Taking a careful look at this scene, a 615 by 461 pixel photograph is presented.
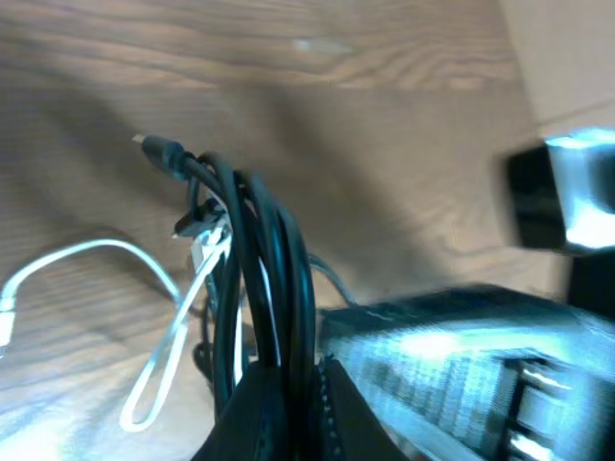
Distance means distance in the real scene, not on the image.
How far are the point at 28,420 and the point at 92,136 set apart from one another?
0.17m

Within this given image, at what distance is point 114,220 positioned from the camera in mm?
263

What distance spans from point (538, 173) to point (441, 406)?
0.09 meters

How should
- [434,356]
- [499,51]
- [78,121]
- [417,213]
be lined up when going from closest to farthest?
1. [434,356]
2. [78,121]
3. [417,213]
4. [499,51]

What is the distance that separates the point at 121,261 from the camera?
0.26 m

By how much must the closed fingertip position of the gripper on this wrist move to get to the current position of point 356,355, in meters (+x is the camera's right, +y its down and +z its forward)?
(0.019, 0.003, 0.029)

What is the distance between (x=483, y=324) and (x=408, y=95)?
1.427 feet

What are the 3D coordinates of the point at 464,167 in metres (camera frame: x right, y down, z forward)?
(0.208, -0.085, 0.562)

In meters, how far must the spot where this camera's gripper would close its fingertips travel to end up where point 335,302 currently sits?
0.28

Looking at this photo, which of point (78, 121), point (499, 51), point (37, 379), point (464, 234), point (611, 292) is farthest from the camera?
point (499, 51)

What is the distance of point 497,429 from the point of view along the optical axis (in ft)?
0.40

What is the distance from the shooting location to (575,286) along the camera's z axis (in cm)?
16.7

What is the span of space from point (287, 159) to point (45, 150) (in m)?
0.19

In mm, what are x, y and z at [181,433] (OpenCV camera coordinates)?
(-82, 132, 265)

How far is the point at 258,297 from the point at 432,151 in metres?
0.47

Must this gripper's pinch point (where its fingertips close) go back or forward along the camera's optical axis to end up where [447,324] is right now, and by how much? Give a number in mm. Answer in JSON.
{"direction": "forward", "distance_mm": 31}

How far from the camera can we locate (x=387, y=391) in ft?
0.40

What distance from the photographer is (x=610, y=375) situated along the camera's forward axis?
0.12 metres

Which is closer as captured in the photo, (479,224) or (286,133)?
(286,133)

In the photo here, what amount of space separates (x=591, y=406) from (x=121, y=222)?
0.836 ft

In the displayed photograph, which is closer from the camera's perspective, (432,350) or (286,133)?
(432,350)

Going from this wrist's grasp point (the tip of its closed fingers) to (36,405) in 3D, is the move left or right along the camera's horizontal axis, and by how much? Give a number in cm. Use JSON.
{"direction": "left", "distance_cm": 14.3}

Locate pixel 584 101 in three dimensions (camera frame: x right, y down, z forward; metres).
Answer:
(0.454, -0.211, 0.694)

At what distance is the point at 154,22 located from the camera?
0.31 meters

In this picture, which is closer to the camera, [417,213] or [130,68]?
[130,68]

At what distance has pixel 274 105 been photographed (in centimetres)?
36.8

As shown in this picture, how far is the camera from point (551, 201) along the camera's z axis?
0.15 meters
